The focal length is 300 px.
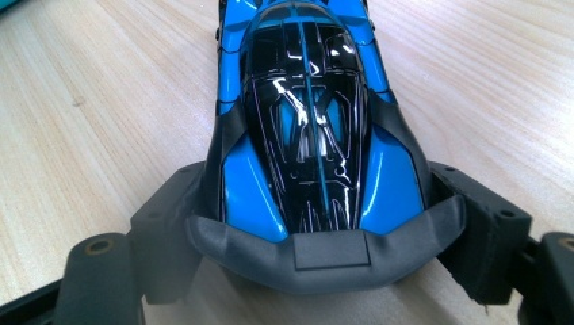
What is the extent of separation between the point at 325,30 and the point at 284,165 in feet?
0.16

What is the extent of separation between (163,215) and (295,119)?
46 mm

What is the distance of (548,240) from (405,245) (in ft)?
0.09

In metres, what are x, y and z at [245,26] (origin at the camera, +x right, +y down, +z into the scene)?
(-0.017, -0.057, 0.123)

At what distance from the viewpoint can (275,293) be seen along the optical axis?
3.66 inches

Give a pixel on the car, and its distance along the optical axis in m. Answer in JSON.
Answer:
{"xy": [305, 114], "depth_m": 0.088}

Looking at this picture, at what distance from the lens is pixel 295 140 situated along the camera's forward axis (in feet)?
0.28

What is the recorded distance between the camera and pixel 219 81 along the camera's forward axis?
109 millimetres

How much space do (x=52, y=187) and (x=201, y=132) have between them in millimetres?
61

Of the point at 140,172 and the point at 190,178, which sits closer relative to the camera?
the point at 190,178

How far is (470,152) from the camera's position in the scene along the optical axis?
0.386 feet

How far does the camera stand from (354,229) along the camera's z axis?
2.80 inches

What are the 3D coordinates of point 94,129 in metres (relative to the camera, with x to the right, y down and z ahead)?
(-0.084, -0.014, 0.127)

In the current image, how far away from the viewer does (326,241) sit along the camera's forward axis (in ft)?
0.23

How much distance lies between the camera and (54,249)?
102mm

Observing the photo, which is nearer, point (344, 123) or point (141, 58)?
point (344, 123)

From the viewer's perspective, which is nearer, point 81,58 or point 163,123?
point 163,123

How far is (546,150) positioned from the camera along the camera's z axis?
0.12 meters
